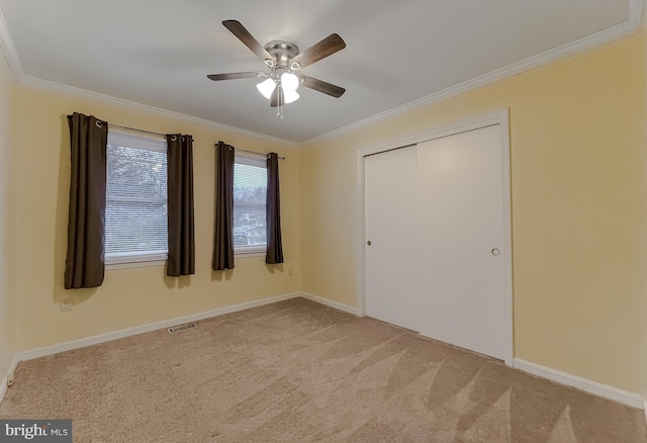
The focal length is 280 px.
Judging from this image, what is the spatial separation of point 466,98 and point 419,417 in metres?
2.66

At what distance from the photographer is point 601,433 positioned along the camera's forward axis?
1.62 metres

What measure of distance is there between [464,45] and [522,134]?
870mm

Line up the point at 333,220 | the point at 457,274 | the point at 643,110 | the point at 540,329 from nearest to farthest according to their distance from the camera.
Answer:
the point at 643,110, the point at 540,329, the point at 457,274, the point at 333,220

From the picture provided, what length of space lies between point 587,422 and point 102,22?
3.91 m

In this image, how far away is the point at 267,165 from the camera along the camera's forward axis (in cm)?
415

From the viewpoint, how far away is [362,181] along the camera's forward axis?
12.1ft

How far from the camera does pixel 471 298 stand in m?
2.63

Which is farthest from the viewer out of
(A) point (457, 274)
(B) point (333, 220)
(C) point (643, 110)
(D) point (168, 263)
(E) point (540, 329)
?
(B) point (333, 220)

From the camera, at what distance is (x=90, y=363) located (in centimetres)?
241

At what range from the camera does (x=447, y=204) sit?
2.79m

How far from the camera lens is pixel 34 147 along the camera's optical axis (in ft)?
8.38

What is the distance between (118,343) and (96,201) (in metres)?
1.41

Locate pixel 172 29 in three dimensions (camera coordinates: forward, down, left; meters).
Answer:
(1.89, -1.28, 1.01)

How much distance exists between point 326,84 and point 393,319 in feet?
8.64

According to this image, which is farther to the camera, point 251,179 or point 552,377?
point 251,179

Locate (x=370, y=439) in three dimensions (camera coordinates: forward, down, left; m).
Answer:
(1.58, 1.21, -0.26)

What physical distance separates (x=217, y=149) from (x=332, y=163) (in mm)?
1546

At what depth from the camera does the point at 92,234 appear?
2.68m

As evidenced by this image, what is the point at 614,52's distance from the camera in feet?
6.37

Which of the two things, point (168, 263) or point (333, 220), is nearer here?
point (168, 263)

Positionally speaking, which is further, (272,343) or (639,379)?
(272,343)

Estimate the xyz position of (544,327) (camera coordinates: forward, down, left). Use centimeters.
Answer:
(220, 82, -172)
